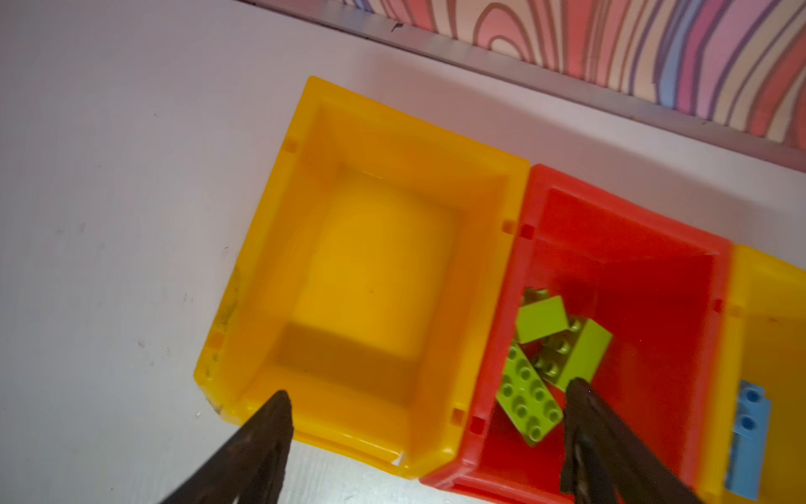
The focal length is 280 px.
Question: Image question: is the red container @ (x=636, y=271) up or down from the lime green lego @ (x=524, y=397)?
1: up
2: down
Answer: 1

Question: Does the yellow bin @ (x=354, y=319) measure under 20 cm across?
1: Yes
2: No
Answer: 1

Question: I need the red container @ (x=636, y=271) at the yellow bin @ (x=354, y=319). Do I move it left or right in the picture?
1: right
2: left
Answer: 2

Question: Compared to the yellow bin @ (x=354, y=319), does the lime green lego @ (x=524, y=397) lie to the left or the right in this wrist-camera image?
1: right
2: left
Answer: 1

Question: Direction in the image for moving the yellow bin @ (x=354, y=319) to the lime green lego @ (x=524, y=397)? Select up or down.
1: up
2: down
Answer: 2

